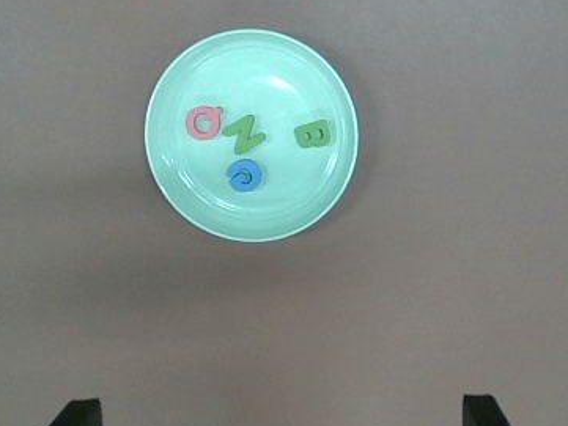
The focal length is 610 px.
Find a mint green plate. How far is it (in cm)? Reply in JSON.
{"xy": [250, 124], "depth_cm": 58.2}
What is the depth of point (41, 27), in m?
0.574
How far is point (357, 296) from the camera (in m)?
0.617
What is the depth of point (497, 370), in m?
0.628
